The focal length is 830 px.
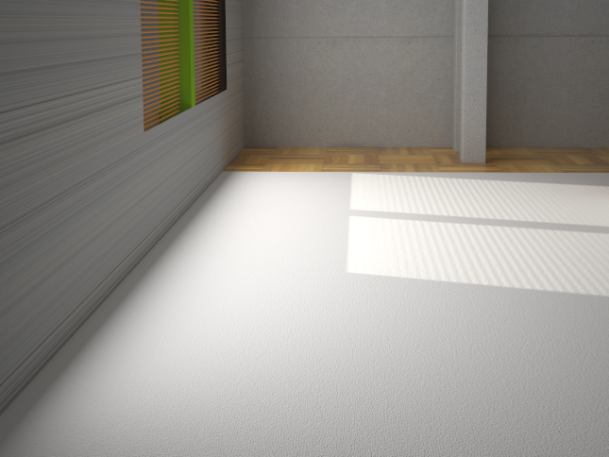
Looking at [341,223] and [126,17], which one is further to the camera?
[341,223]

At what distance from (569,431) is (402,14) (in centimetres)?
591

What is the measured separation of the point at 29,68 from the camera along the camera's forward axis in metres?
2.87

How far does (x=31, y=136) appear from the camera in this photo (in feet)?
9.58

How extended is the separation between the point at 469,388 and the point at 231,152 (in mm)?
4861

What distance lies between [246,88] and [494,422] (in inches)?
234

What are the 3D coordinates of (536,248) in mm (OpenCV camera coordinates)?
(1274, 108, 4623)

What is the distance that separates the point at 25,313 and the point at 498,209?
3.47 meters

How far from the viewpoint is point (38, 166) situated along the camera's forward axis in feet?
9.82

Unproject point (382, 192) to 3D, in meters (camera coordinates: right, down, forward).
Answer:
(0.57, -0.27, 6.13)

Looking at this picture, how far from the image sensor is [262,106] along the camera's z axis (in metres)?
8.24

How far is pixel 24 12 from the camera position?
2795 mm

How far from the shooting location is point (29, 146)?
2907 millimetres

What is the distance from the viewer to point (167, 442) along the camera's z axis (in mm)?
2611

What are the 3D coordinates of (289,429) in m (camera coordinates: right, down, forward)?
(-0.05, 0.61, 2.68)

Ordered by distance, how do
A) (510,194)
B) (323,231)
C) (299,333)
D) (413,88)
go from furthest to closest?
(413,88) → (510,194) → (323,231) → (299,333)

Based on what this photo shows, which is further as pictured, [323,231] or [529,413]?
[323,231]

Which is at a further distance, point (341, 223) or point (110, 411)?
point (341, 223)

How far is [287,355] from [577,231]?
2.46 metres

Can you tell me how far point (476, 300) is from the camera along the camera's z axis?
3808 millimetres

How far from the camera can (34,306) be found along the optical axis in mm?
3028

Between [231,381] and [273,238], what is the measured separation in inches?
76.1

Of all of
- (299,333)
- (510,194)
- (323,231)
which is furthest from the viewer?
(510,194)
